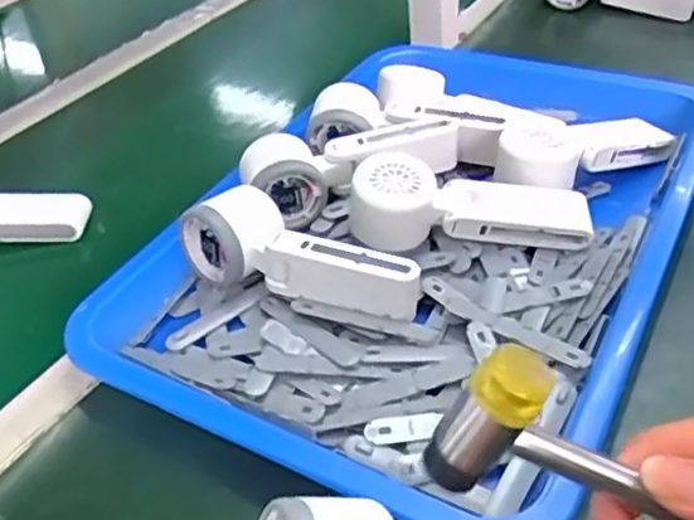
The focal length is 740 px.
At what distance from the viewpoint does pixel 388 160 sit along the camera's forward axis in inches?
20.36

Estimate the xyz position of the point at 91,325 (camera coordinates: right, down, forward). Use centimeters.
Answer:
(-16.4, 4.2, 47.9)

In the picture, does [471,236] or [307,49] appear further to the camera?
[307,49]

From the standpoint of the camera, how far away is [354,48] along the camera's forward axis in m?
1.377

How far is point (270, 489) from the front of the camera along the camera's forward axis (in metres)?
0.411

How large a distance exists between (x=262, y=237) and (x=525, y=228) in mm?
180

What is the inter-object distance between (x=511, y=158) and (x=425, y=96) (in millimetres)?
119

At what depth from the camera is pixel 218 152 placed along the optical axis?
129.1cm

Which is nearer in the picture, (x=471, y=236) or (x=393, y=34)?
(x=471, y=236)

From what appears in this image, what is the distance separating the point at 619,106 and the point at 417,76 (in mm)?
185

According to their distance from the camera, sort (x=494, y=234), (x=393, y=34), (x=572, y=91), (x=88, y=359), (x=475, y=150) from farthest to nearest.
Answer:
(x=393, y=34) → (x=572, y=91) → (x=475, y=150) → (x=494, y=234) → (x=88, y=359)

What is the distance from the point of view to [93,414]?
0.464 meters

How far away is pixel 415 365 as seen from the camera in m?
0.451

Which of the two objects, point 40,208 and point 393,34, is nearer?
point 40,208

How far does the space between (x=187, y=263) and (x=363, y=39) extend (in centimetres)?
94.2

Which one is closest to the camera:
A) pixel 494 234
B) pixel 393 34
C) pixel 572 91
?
pixel 494 234

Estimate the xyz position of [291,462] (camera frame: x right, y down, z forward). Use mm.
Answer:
(-28, 104, 383)

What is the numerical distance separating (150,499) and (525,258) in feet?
0.955

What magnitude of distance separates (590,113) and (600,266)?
0.234m

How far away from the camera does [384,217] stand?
0.498 m

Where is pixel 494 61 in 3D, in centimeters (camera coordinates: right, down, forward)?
(14.1, -19.1, 71.1)

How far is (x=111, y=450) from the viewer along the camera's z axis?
0.442 meters

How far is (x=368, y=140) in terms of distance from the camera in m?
0.563
